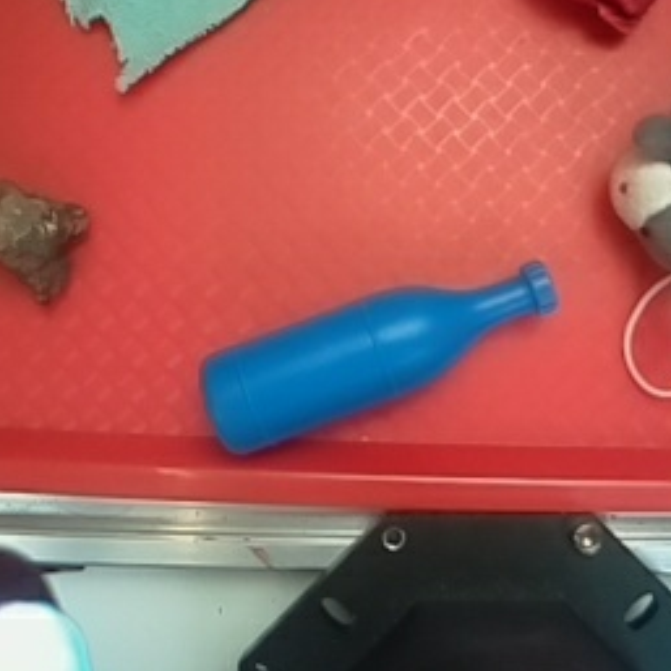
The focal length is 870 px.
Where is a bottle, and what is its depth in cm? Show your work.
Position in the image: (369, 366)
Opposite edges: (206, 414), (554, 287)
Apparent size = √((554 − 206)² + (414 − 287)²) = 370 px
True size ≈ 10.9 cm
Depth = focal length × true size ÷ apparent size = 870 × 10.9 ÷ 370 = 25.6 cm
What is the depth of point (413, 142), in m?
0.284
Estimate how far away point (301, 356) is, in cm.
25.0
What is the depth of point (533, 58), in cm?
28.7
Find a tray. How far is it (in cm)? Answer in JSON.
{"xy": [403, 113], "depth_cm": 28.5}
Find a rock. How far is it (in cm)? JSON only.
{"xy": [30, 238], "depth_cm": 25.3}
